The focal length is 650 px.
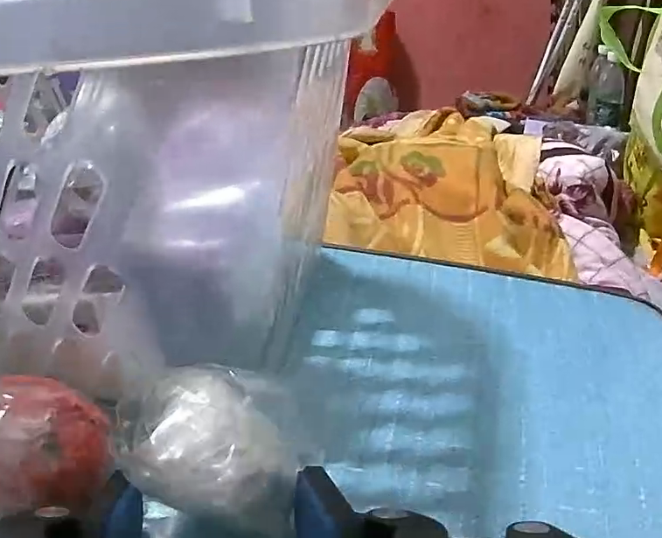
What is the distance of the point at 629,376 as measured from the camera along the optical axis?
0.221 metres

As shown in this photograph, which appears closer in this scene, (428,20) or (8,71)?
(8,71)

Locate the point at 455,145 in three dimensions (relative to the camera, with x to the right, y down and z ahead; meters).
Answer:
(0.174, -0.171, 0.885)

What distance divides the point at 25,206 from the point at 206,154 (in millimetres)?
48

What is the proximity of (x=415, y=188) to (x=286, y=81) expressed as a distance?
70.6 cm

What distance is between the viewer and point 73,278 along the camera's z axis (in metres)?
0.155

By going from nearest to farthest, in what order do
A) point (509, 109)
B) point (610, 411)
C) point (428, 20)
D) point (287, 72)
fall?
1. point (287, 72)
2. point (610, 411)
3. point (509, 109)
4. point (428, 20)

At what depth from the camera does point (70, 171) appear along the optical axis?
0.139 meters

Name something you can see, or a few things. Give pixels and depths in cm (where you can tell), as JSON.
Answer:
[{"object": "red wrapped ball", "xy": [24, 437], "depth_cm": 12.2}, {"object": "white wrapped ball", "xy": [199, 437], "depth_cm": 12.4}, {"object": "clear plastic basket", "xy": [16, 9]}, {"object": "table", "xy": [533, 387], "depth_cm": 21.3}]

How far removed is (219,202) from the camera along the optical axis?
5.92 inches

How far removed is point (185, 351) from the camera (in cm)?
17.3

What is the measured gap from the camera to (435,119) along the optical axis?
1.153m

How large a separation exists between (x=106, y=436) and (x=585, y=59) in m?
1.652

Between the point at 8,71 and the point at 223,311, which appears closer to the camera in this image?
the point at 8,71

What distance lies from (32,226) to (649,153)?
96.3cm

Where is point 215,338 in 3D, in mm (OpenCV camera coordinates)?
(-31, 19, 173)

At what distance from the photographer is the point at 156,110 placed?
13.0 centimetres

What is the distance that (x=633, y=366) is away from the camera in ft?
0.742
